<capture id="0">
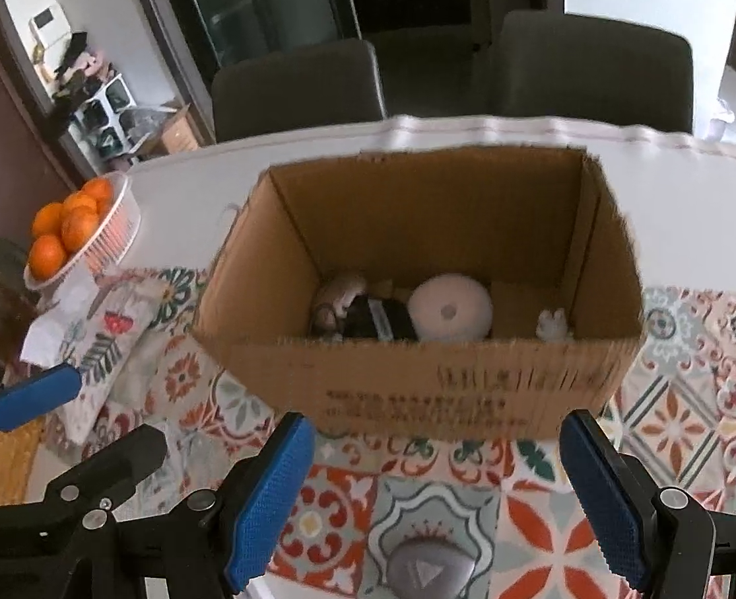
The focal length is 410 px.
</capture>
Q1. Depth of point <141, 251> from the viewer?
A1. 57.2 centimeters

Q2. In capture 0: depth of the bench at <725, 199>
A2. 34.9 centimeters

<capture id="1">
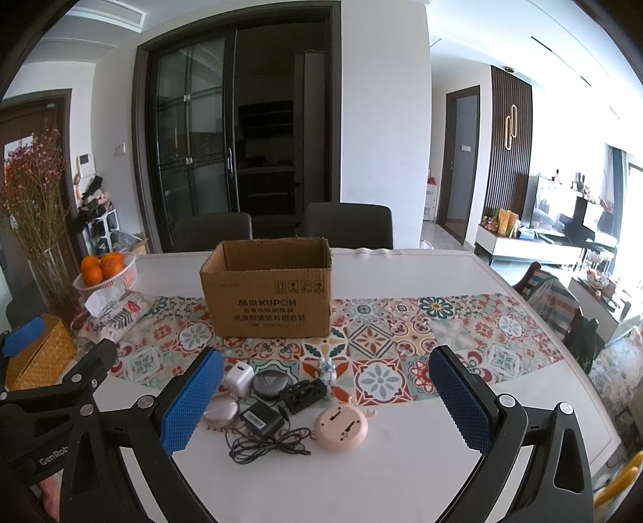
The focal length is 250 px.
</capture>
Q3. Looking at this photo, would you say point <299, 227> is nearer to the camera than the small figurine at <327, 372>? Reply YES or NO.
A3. NO

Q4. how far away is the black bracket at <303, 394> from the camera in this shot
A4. 33.4 centimeters

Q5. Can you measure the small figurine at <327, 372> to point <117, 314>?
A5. 50.5 centimeters

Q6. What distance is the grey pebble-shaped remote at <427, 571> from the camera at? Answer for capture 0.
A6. 21.8 centimeters

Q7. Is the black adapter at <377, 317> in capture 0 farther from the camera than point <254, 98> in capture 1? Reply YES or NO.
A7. NO

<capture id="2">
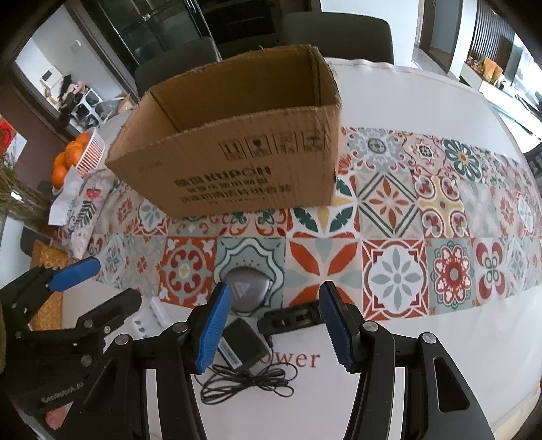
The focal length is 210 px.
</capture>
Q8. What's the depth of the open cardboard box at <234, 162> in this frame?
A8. 17.4 centimeters

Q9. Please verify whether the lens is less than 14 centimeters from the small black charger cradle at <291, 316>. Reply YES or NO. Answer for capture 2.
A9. NO

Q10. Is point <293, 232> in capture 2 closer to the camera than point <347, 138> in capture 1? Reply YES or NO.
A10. YES

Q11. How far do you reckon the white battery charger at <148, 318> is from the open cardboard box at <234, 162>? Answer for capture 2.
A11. 25.4 centimeters

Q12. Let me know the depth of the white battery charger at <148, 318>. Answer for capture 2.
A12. 25.1 centimeters

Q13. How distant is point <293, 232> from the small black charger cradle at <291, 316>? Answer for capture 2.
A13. 10.9 centimeters

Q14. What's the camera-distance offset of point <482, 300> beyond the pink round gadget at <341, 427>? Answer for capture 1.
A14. 30.1 centimeters

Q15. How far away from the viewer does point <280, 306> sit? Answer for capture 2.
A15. 23.4 centimeters

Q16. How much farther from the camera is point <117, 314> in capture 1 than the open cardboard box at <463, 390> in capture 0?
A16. 22.6 centimeters

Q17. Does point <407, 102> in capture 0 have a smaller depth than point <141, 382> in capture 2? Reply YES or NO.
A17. NO

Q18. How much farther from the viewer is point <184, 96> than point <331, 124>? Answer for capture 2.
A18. 10.2 centimeters

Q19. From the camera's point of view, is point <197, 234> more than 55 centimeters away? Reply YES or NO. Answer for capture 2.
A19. NO

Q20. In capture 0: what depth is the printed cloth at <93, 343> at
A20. 39.6 centimeters

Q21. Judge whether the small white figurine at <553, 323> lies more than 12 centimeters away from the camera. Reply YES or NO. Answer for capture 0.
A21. YES

